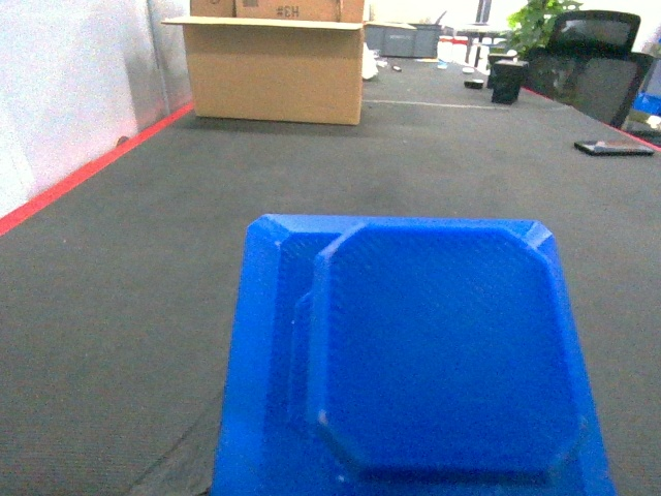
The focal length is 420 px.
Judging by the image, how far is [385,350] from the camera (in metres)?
0.067

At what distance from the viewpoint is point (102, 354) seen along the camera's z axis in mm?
390

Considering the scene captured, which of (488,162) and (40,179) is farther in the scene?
(488,162)

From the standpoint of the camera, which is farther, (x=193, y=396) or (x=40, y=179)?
(x=40, y=179)

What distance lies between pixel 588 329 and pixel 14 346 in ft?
1.887

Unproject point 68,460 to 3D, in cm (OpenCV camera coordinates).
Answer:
(-19.8, 14.7, 30.1)

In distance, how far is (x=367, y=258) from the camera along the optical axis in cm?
7.0

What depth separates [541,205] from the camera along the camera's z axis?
0.734 metres

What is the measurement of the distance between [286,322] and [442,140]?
107.6 centimetres

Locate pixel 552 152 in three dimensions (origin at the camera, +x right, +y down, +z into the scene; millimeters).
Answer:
(513, -259, 1017)

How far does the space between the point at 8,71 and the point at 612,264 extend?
36.77 inches

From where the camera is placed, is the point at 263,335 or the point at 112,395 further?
the point at 112,395

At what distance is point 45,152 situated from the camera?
726 mm

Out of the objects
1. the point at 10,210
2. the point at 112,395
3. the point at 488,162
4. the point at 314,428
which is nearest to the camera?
the point at 314,428

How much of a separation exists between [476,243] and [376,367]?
0.089 ft

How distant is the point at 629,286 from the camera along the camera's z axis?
516 millimetres

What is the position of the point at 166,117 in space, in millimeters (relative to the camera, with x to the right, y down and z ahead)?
(-504, -408, 1199)

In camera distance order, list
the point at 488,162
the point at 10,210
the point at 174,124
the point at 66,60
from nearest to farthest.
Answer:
the point at 10,210
the point at 66,60
the point at 488,162
the point at 174,124

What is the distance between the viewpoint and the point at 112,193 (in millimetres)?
712

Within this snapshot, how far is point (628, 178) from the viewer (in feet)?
2.890

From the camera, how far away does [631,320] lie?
18.01 inches

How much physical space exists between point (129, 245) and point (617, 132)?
4.239 ft

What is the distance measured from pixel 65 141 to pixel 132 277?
45.3 centimetres
